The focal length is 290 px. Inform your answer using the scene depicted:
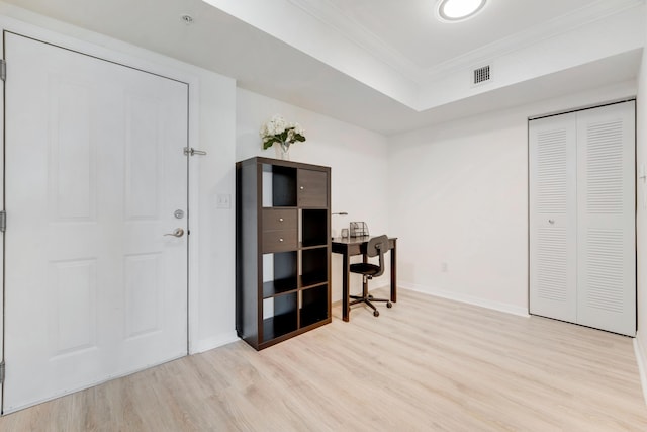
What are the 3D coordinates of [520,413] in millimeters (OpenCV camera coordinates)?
(1099, 1102, 1616)

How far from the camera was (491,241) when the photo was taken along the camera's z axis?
11.2 feet

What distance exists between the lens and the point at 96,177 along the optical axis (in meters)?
1.88

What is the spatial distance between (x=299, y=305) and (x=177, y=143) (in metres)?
1.78

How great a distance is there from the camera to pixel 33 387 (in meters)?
1.68

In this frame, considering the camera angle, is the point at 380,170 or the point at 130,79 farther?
the point at 380,170

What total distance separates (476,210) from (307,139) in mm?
2209

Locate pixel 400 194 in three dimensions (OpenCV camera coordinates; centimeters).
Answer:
(114, -31, 427)

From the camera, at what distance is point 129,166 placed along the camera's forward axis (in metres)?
2.00

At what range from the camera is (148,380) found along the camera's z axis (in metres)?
1.92

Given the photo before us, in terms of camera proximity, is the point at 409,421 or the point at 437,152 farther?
the point at 437,152

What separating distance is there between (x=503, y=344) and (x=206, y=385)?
93.1 inches

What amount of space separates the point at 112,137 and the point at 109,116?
0.13 meters

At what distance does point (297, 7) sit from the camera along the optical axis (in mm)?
2059

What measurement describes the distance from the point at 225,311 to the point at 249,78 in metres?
2.01

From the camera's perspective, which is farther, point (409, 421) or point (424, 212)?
point (424, 212)

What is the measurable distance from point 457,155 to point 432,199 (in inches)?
25.5

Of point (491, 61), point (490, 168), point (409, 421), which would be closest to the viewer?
point (409, 421)

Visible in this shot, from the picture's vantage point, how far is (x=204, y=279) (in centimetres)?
235

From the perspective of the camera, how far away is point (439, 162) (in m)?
3.85

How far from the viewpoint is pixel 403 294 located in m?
3.88

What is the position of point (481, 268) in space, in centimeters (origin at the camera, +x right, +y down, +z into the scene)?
(190, 63, 347)

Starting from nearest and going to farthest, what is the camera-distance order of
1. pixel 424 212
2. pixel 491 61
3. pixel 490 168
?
1. pixel 491 61
2. pixel 490 168
3. pixel 424 212
